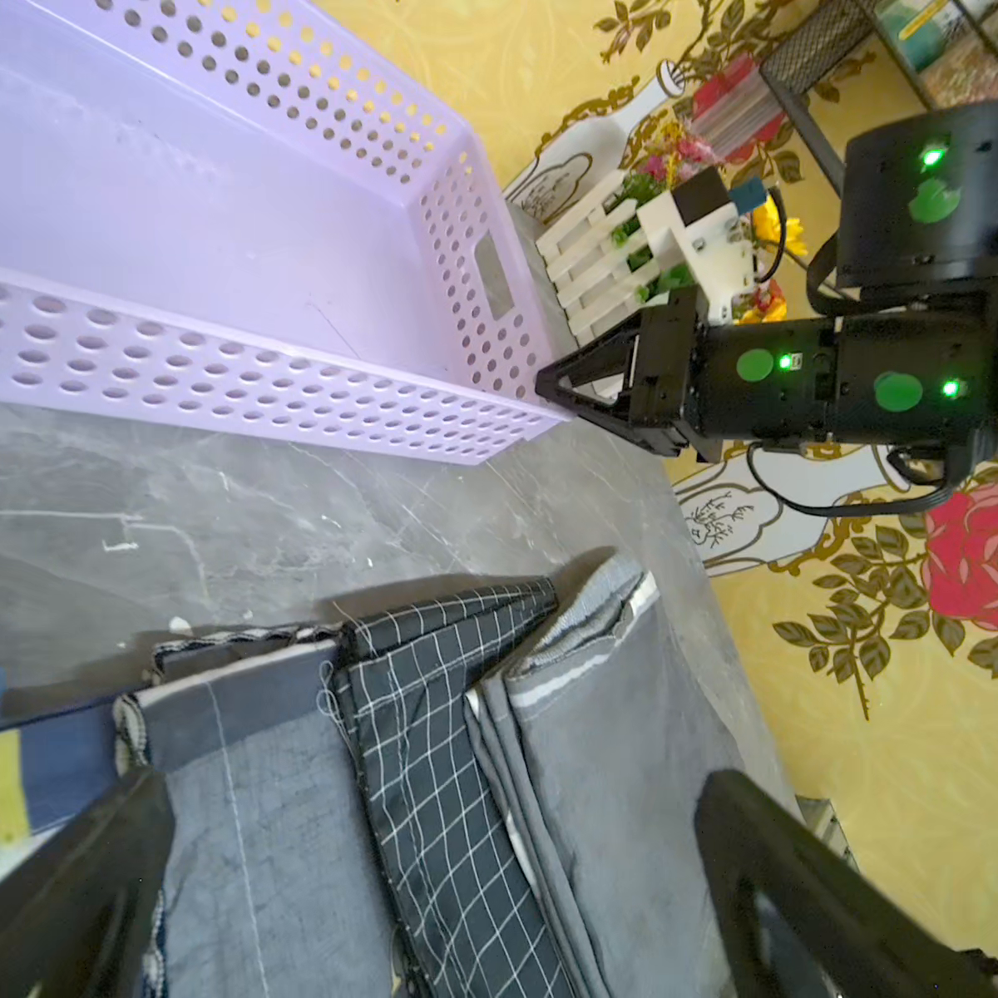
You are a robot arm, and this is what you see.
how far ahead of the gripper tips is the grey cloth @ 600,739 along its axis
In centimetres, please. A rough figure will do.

19

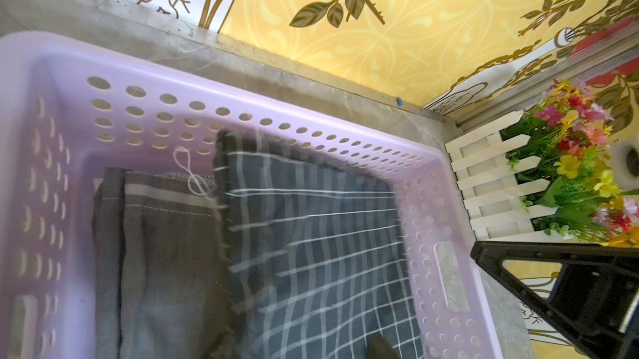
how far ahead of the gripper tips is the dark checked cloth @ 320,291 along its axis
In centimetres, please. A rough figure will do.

8

